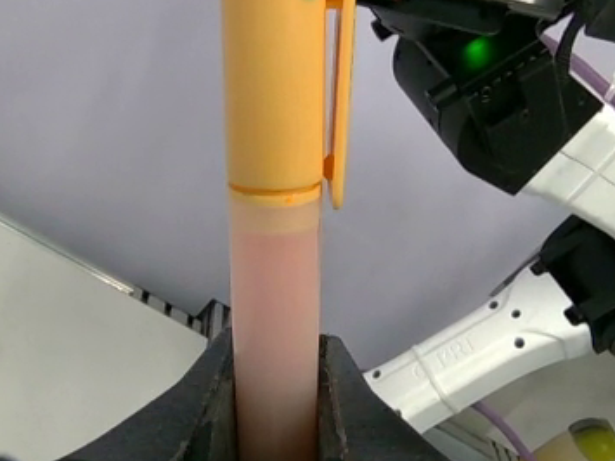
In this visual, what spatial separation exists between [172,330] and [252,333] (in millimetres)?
638

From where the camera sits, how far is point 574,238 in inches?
18.48

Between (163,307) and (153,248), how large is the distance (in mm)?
68

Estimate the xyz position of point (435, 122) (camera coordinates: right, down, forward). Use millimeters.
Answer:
(57, -48, 301)

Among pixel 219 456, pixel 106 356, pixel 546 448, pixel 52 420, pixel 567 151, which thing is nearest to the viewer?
pixel 219 456

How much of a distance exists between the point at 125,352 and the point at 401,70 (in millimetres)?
433

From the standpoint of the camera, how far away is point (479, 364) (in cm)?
47.1

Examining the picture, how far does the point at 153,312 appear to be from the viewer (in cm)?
72.1

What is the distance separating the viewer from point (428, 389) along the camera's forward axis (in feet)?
1.570

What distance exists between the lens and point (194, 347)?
726 millimetres

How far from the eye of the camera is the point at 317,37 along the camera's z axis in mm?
93

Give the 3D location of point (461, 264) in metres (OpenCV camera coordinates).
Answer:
(0.183, 0.040, 0.804)

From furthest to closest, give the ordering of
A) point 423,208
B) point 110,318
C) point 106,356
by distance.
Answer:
point 423,208 → point 110,318 → point 106,356

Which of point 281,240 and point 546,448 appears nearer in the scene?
point 281,240

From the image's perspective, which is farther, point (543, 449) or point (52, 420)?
point (543, 449)

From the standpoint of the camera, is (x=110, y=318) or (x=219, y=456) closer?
(x=219, y=456)

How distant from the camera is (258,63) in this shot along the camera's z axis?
0.091 metres

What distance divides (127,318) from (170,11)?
30.0 centimetres

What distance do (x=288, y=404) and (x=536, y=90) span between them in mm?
208

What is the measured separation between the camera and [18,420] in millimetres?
513

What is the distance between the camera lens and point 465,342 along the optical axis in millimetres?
481

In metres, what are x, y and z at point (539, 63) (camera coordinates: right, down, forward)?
(0.089, -0.064, 0.261)
